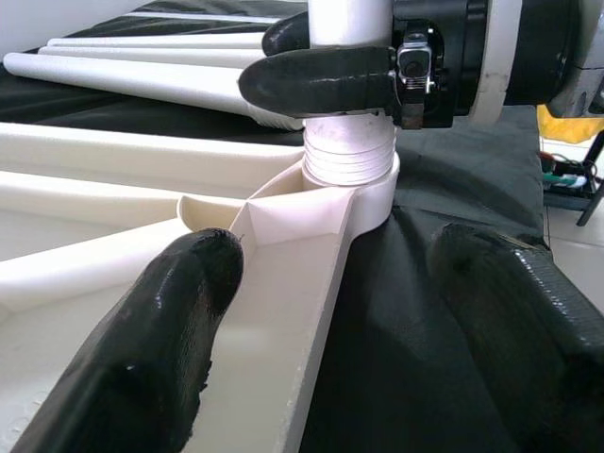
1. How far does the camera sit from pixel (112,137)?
24.2 centimetres.
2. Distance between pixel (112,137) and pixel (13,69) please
27.1 centimetres.
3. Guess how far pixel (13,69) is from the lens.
40.5 centimetres.
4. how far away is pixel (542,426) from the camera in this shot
6.3 centimetres.
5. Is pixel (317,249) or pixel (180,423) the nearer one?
Pixel (180,423).
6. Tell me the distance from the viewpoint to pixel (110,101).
35.1 centimetres.
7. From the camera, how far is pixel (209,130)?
30.3 centimetres.
